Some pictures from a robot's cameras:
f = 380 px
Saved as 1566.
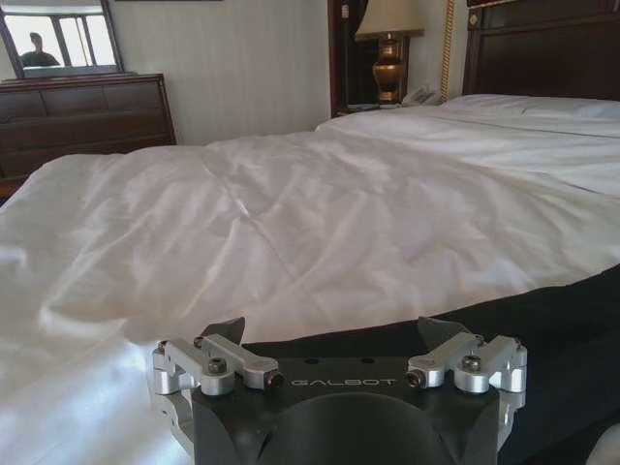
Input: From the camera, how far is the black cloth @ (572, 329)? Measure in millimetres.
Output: 392 mm
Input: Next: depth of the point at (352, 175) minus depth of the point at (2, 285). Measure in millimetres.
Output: 427 mm
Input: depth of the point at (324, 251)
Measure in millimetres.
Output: 585 mm
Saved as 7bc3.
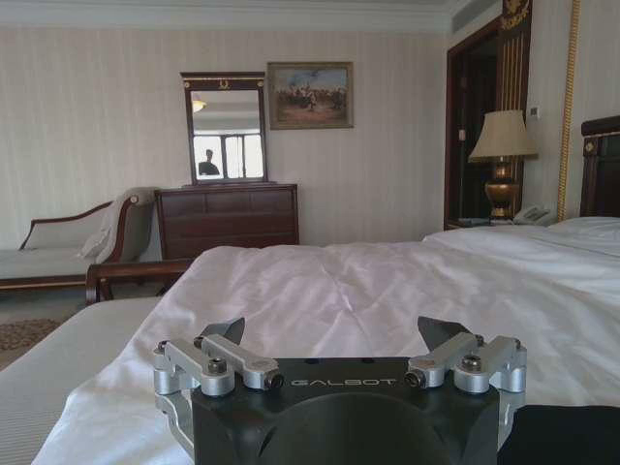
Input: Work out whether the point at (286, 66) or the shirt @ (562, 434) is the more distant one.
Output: the point at (286, 66)
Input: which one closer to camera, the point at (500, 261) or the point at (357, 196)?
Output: the point at (500, 261)
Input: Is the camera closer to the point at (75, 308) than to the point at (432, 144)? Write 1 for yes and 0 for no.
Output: 1
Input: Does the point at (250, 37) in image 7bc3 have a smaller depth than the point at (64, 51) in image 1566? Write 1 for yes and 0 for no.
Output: 0
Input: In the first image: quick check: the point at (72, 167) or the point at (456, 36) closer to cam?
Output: the point at (72, 167)
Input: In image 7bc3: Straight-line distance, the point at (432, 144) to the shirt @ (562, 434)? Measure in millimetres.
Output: 3710 mm
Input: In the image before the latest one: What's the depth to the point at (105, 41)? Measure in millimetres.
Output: 2828 mm
